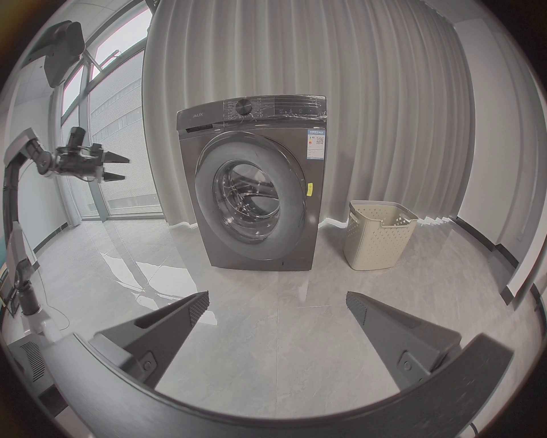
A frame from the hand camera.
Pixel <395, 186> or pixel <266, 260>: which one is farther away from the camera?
pixel <395, 186>
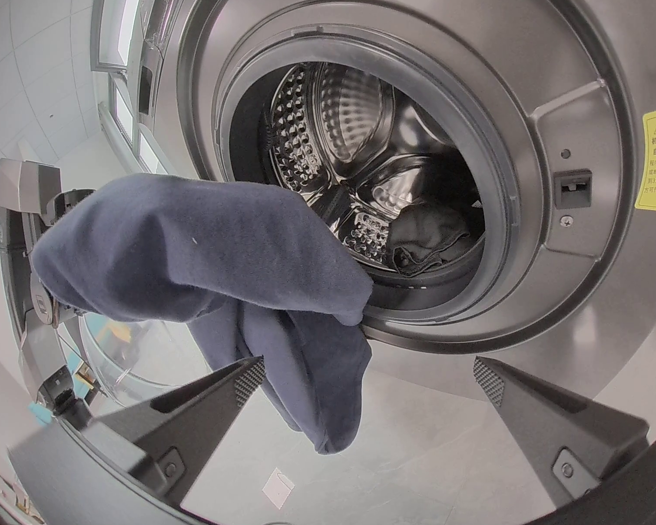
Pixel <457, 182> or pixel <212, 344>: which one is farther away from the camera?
pixel <457, 182>
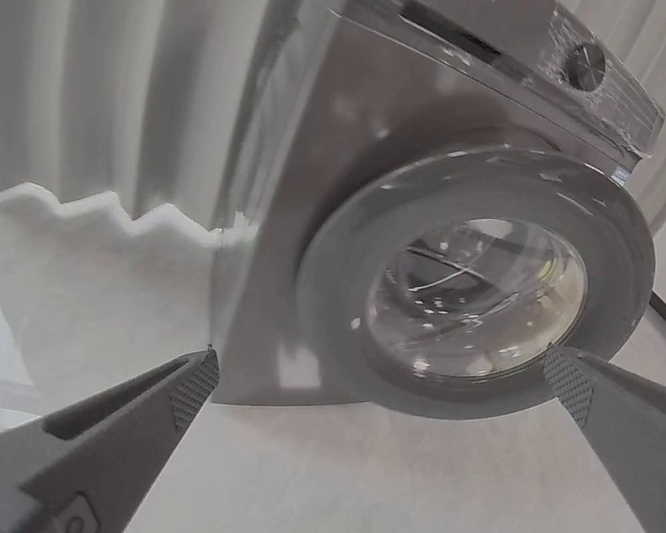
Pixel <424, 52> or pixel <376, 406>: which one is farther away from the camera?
pixel <376, 406>
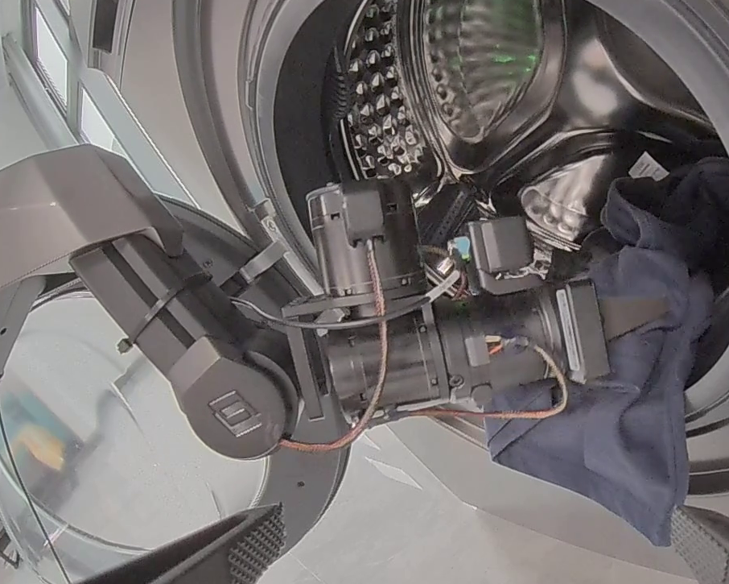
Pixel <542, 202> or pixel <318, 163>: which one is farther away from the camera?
pixel <542, 202>
